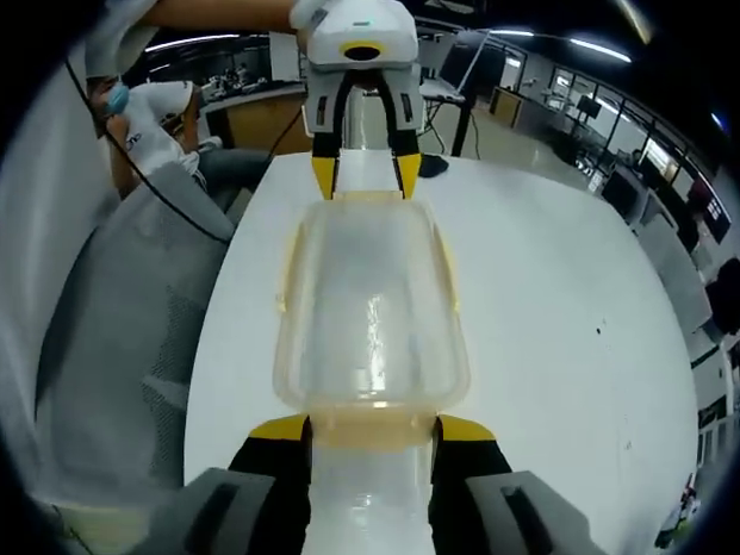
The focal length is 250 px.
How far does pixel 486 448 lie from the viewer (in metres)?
0.07

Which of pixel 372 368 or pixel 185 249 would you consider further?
pixel 185 249

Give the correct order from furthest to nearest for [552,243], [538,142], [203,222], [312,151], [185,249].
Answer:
[538,142], [552,243], [203,222], [185,249], [312,151]

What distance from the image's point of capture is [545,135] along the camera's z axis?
3345mm

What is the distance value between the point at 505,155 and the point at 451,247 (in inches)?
119.78

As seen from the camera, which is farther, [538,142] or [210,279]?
[538,142]

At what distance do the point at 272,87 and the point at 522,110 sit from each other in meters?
4.18

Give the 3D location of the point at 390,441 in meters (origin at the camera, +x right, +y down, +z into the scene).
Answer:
(0.010, 0.080, 0.105)

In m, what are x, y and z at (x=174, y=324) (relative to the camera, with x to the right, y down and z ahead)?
(-0.256, 0.057, 0.252)

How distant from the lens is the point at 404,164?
0.662 ft

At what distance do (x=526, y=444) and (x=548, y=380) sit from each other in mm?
89

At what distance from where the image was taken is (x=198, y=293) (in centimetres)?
30.0

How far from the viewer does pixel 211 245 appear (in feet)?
1.09

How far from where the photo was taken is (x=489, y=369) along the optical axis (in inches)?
9.84

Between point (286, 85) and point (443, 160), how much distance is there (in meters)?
1.65

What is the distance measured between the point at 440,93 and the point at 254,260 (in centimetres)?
62.6

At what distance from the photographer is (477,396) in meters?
0.23

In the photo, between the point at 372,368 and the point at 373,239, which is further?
the point at 373,239

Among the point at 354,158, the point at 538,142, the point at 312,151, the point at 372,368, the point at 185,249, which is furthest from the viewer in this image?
the point at 538,142

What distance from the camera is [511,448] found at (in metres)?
0.19

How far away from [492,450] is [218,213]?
44.0cm

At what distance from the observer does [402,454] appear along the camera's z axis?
19.5 cm

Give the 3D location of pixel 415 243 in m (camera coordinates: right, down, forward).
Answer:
(0.044, -0.033, 0.242)
